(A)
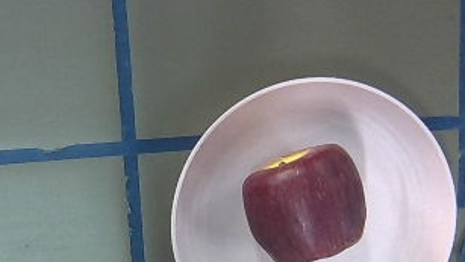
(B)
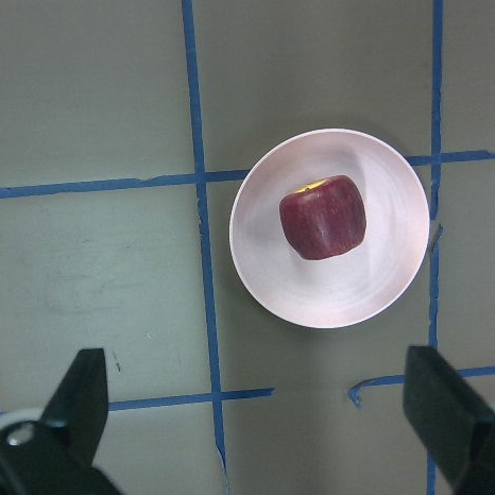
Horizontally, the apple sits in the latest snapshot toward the right.
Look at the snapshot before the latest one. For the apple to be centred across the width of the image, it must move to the left.
